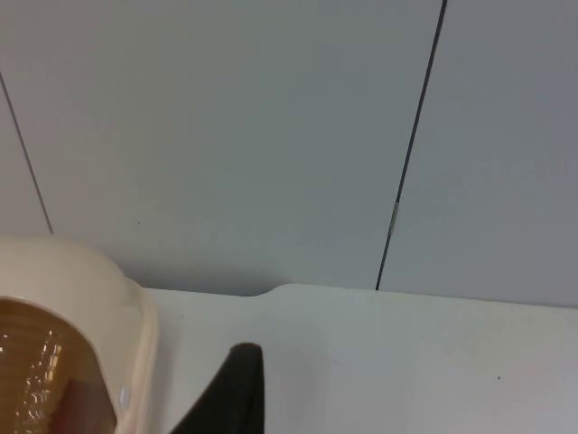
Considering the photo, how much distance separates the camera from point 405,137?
541 millimetres

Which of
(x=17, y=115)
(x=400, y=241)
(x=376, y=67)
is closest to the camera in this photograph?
(x=376, y=67)

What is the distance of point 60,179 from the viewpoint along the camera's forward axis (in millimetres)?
614

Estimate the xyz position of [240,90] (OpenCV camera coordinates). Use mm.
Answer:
(-45, -134, 520)

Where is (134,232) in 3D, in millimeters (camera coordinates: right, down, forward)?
(-184, 0, 662)

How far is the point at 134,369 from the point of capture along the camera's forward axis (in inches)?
16.84

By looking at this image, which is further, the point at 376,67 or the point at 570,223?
the point at 570,223

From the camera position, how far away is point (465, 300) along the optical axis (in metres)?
0.693

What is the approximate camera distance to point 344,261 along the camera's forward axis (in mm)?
666

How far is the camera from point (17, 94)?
545 mm

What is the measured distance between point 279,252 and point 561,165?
317mm

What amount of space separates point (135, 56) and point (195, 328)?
30.4cm

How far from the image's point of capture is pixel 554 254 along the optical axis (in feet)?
2.080

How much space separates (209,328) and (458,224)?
30.5cm

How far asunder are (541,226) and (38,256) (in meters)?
0.502

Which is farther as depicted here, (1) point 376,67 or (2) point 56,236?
(2) point 56,236

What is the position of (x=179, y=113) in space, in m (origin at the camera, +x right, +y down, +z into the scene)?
(-0.107, -0.117, 0.543)

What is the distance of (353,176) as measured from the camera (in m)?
0.578

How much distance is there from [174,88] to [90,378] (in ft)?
0.912

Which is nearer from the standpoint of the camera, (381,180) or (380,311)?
(381,180)

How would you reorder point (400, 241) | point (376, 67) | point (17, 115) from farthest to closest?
1. point (400, 241)
2. point (17, 115)
3. point (376, 67)

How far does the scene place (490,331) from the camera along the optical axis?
658 millimetres

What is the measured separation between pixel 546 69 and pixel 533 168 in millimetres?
108
